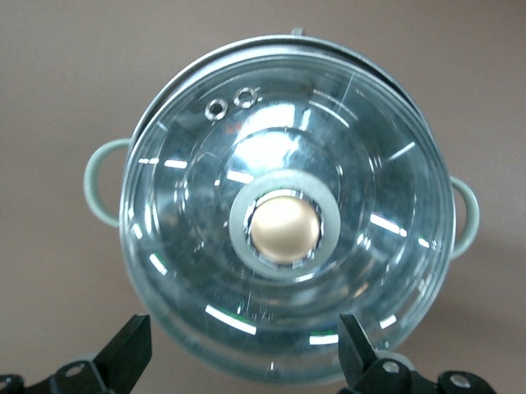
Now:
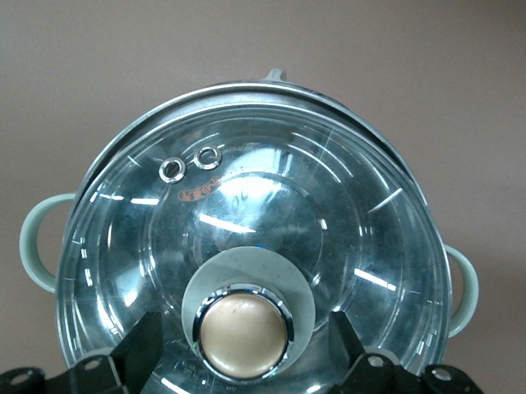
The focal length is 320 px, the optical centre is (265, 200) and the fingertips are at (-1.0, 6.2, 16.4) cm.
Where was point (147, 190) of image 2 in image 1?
[195, 126]
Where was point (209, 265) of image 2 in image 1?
[252, 184]
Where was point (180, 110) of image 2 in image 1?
[220, 60]
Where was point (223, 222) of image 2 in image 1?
[253, 162]
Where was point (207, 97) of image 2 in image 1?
[242, 49]
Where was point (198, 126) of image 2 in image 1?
[237, 73]
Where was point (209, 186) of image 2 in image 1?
[246, 124]
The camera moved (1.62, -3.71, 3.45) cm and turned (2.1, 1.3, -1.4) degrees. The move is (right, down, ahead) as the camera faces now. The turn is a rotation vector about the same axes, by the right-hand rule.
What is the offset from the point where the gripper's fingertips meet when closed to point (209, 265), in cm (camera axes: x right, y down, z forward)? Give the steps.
Match in image 1: (252, 184)
Lens distortion: small
Without the rotation = (252, 184) rotated by (-2.1, -1.3, 1.4) degrees = (245, 195)
Disparity in y = 195 - 265 = -70 px
Pixels from centre = 195 - 200 = -5 px
Depth = (focal length * move down - pixels from centre * move ahead) / disparity = (320 * (-3.71) - (-5) * 3.45) / (-70) = (-1187.2 - (-17.25)) / (-70) = -1169.95 / (-70) = 16.7 cm
Right of the camera = (x - centre x) * depth / focal length = (209 - 265) * 16.7 / 320 = -2.9 cm
Down from the camera = (y - centre y) * depth / focal length = (265 - 200) * 16.7 / 320 = 3.4 cm
From the fingertips = (right, down, depth) - fingertips = (-2.9, 3.4, 16.7) - (-1.0, 6.2, 16.4) = (-1.9, -2.8, 0.3) cm
Between the fingers? no
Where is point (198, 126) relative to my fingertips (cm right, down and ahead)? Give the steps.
Match in image 1: (237, 73)
Lens distortion: small
Without the rotation = (237, 73) rotated by (-2.1, -1.3, 1.4) degrees = (233, 85)
Disparity in y = 85 - 126 = -41 px
Pixels from centre = 85 - 200 = -115 px
Depth = (focal length * move down - pixels from centre * move ahead) / disparity = (320 * (-3.71) - (-115) * 3.45) / (-41) = (-1187.2 - (-396.75)) / (-41) = -790.45 / (-41) = 19.3 cm
Right of the camera = (x - centre x) * depth / focal length = (198 - 265) * 19.3 / 320 = -4.0 cm
Down from the camera = (y - centre y) * depth / focal length = (126 - 200) * 19.3 / 320 = -4.5 cm
From the fingertips = (right, down, depth) - fingertips = (-4.0, -4.5, 19.3) - (-1.0, 6.2, 16.4) = (-3.0, -10.7, 2.9) cm
Between the fingers? no
